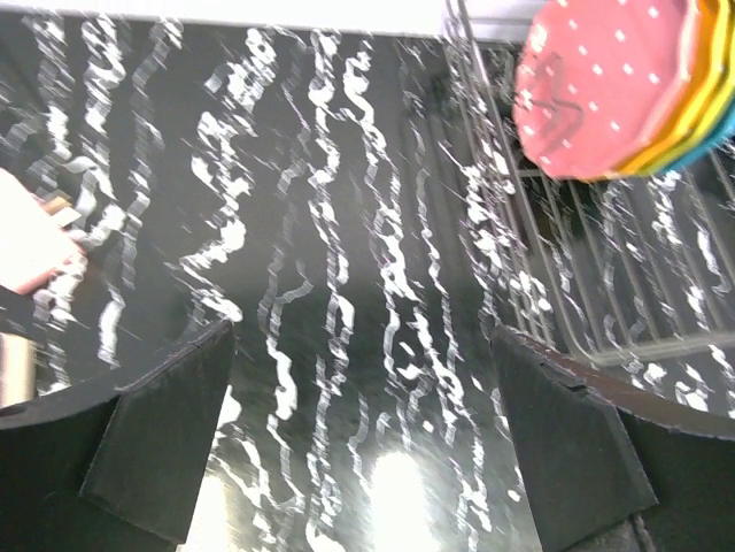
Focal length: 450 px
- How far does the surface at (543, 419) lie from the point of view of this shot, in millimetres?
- 109 millimetres
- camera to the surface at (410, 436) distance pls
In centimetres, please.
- 37.4 centimetres
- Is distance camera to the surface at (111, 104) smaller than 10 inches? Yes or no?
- No
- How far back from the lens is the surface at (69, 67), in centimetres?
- 44.4 centimetres
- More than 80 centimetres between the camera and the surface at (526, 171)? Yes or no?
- No
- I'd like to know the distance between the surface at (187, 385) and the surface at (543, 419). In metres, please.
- 0.088 metres
